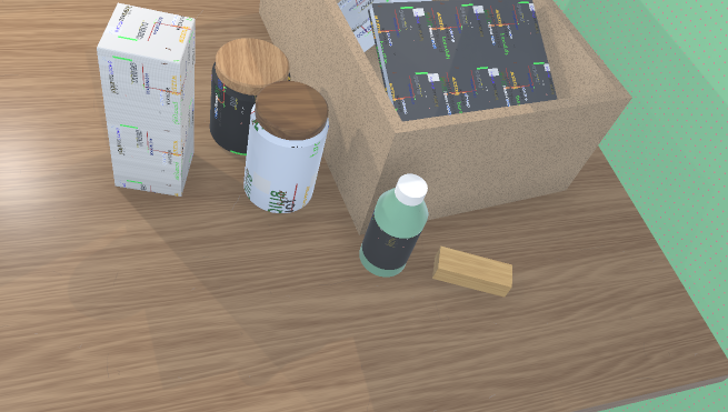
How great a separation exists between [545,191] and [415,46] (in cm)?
25.9

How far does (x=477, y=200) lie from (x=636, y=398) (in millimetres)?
280

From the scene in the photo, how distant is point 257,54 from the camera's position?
726 mm

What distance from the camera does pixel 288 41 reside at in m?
0.853

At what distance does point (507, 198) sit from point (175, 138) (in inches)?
15.87

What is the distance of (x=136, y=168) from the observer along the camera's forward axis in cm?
69.4

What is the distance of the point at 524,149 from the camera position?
0.732 m

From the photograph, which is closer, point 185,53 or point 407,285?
point 185,53

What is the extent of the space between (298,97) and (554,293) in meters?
0.367

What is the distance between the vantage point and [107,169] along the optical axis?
28.80 inches

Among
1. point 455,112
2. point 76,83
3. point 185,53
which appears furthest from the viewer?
point 76,83

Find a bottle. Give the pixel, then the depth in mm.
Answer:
(395, 227), 651 mm

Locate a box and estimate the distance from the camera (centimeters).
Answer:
[149,97], 61.3 centimeters

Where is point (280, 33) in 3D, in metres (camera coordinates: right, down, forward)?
(-0.111, -0.229, 0.877)

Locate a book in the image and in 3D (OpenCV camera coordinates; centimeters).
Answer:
(460, 56), at (11.2, -17.4, 76.0)

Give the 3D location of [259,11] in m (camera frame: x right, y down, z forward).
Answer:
(-0.150, -0.279, 0.947)

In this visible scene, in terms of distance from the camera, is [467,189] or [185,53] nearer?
[185,53]

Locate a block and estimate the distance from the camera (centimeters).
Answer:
(472, 271), 72.3 centimeters

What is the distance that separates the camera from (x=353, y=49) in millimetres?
678

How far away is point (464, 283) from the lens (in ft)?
2.397

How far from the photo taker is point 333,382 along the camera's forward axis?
636 mm
